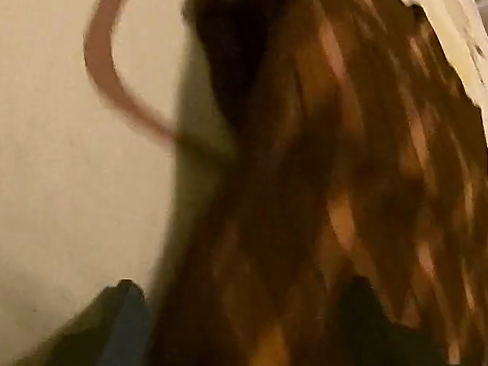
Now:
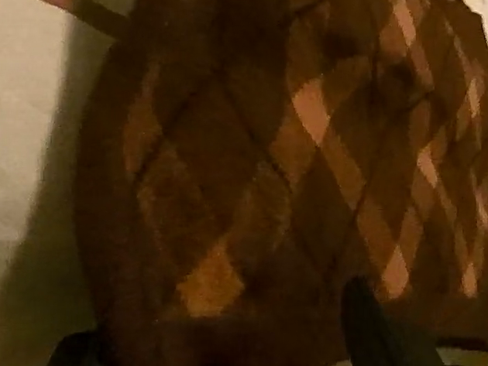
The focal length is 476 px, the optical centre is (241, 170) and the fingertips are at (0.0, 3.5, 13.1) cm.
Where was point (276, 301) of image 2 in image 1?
out of view
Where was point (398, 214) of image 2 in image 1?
[401, 304]
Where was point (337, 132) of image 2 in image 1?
[360, 238]
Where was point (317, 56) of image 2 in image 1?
[351, 177]
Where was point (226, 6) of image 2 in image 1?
[294, 153]
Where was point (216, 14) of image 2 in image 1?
[286, 160]
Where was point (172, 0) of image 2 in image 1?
[262, 156]
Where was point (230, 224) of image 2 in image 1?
[285, 308]
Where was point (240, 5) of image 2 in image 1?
[303, 149]
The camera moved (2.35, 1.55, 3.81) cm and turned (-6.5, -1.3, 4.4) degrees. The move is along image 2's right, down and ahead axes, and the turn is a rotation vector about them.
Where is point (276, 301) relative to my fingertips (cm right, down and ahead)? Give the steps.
Same point in image 1: out of view, so can't triangulate
Estimated depth ≈ 12.8 cm
Right of the camera = (x − centre x) × depth ÷ focal length = (276 − 241) × 12.8 ÷ 476 = 0.9 cm
Down from the camera = (y − centre y) × depth ÷ focal length = (301 − 170) × 12.8 ÷ 476 = 3.5 cm
From the fingertips = (right, down, depth) − fingertips = (0.9, 3.5, 12.8) − (0.0, 3.5, 13.1) = (0.9, 0.0, -0.3) cm
Would closing now pinch that exact spot? yes
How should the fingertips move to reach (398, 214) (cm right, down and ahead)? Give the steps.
Same point in image 1: (401, 304)
Lens distortion: too large to triangulate
Estimated depth ≈ 18.9 cm
Right of the camera ≈ 6.5 cm
Down from the camera ≈ 1.8 cm
From the fingertips = (right, down, depth) − fingertips = (6.5, 1.8, 18.9) − (0.0, 3.5, 13.1) = (6.5, -1.7, 5.8) cm
Would closing now pinch that exact spot? no
